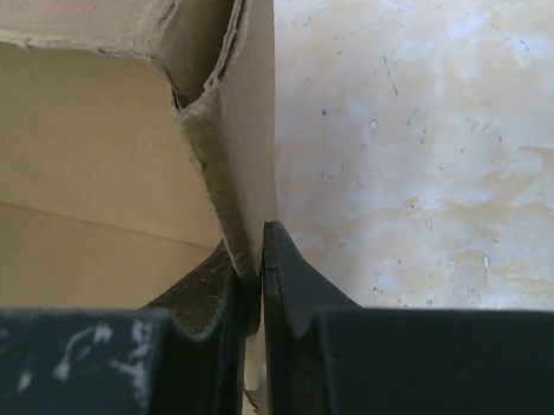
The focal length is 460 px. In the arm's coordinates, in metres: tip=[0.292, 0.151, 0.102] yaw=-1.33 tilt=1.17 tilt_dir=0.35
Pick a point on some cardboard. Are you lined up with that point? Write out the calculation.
Cardboard: pixel (7, 130)
Going straight down, the gripper lands at: (301, 264)
Offset right in the image: about -0.117 m
Offset up in the image: about 0.055 m
Image right, in the arm's axes = (cos(yaw), sin(yaw)) = (cos(-1.33), sin(-1.33)) = (0.238, -0.971)
Image up, in the arm's axes = (-sin(yaw), cos(yaw)) = (0.971, 0.238)
Move = offset right * image right + offset up * image up = -0.117 * (0.238, -0.971) + 0.055 * (0.971, 0.238) = (0.026, 0.127) m
Goal = tip + move = (0.292, 0.151) + (0.026, 0.127) = (0.318, 0.278) m
Distance to move = sqrt(0.026^2 + 0.127^2) = 0.130 m
Lined up (within 0.02 m)? 0.130 >= 0.02, so no
